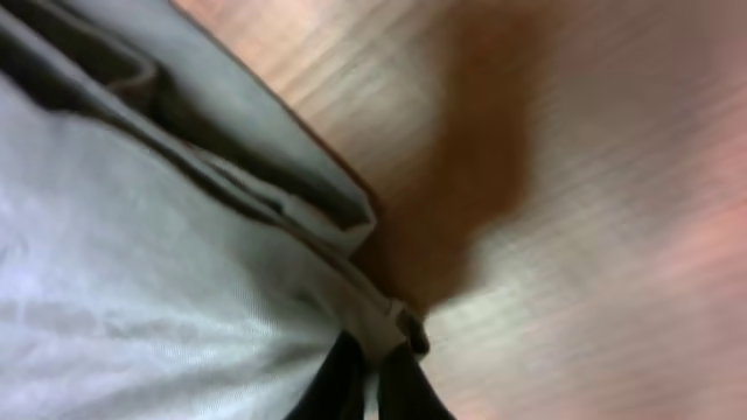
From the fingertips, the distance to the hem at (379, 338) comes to 11 mm.
